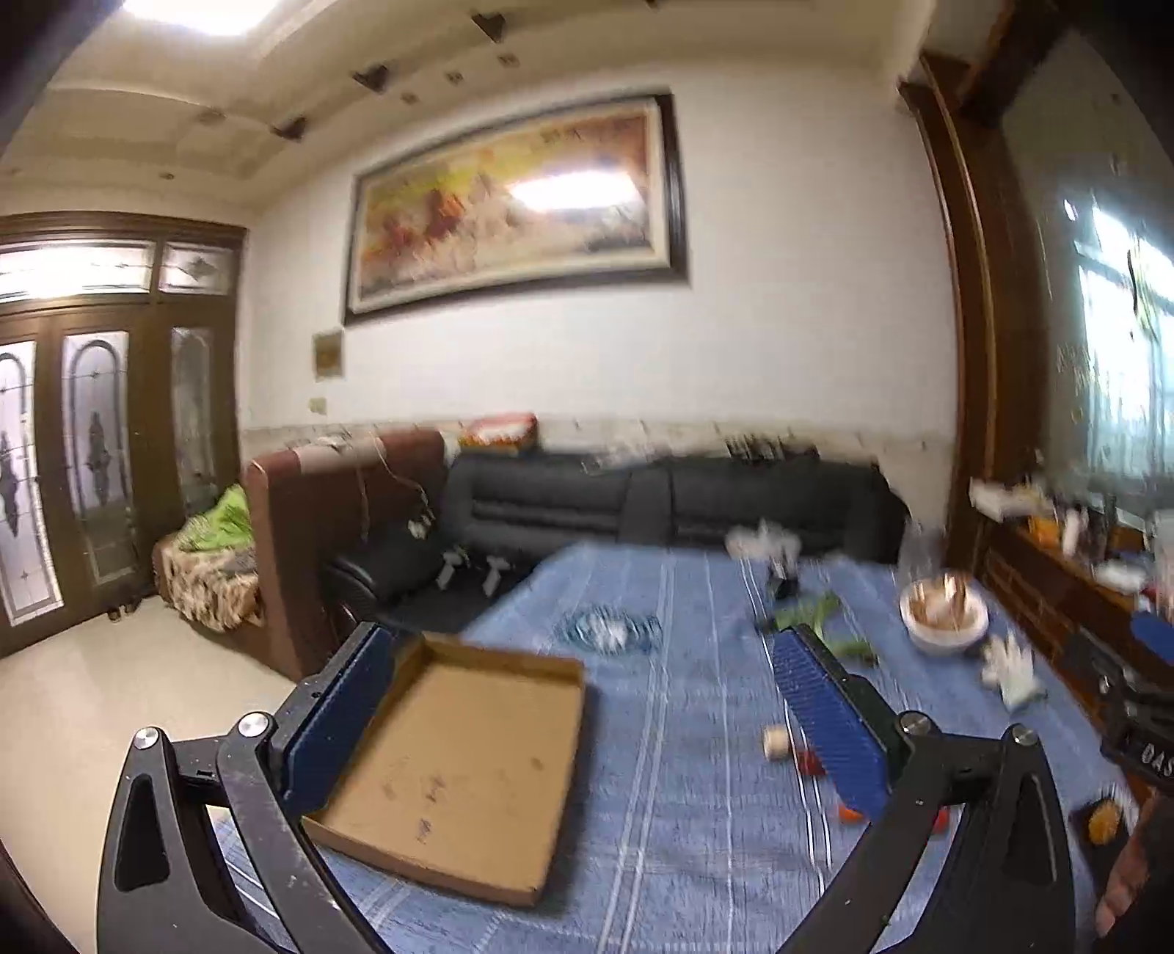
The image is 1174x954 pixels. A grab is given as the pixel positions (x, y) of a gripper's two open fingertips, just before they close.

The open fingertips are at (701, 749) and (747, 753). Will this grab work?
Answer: No

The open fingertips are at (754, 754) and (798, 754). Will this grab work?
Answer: Yes

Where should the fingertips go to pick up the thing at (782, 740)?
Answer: [[751, 744], [798, 757]]

